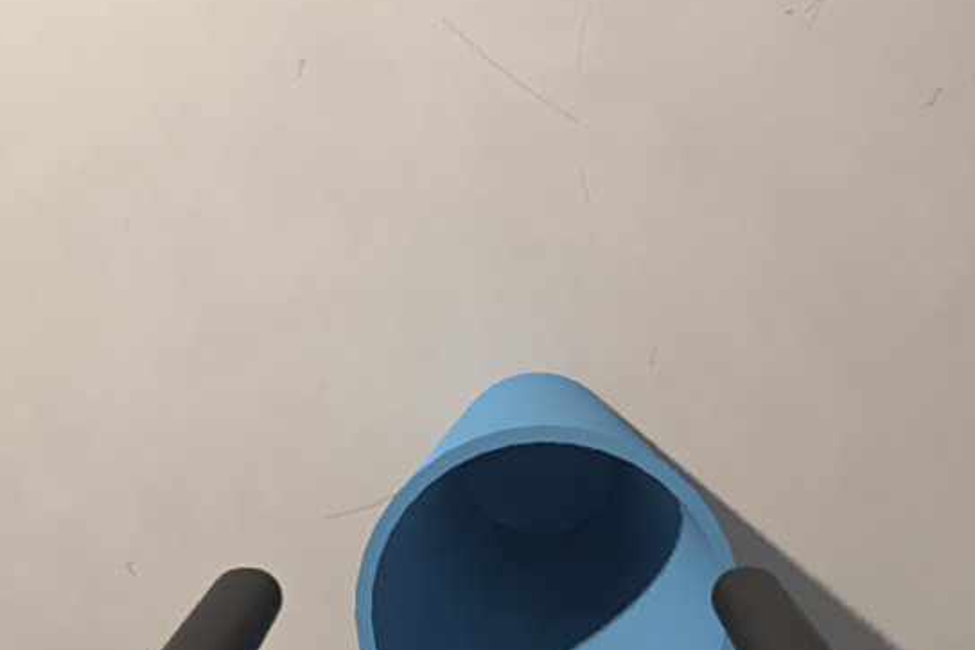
To line the tool tip up with pixel [309, 43], do you move up or down in the image?
=> up
Moving forward 0.05 m along where it's aimed, does the hand stay short of the cup?
=> yes
Lateral offset, tool tip to the cup in m?
=> 0.013 m right
Is pixel [309, 43] positioned to the left or right of the gripper in this frame?
=> left
How far ahead of the fingertips is pixel [309, 43], measured along the gripper's pointing direction in m?
=> 0.102 m
